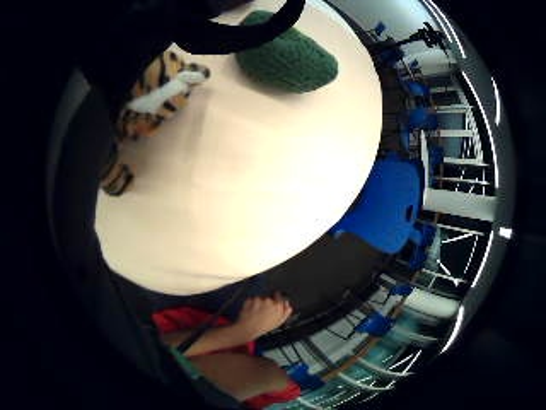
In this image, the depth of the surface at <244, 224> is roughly 17.2cm.
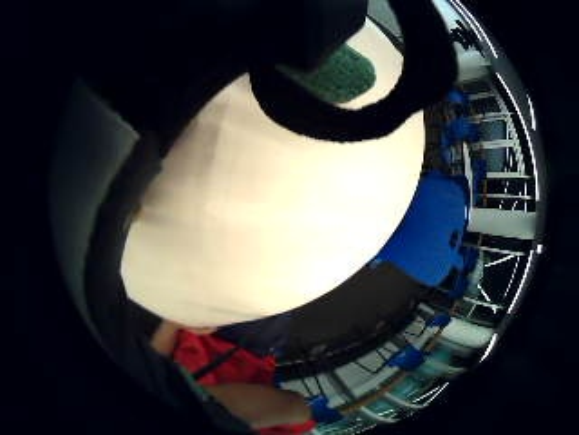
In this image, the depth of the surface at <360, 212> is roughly 19.3cm.
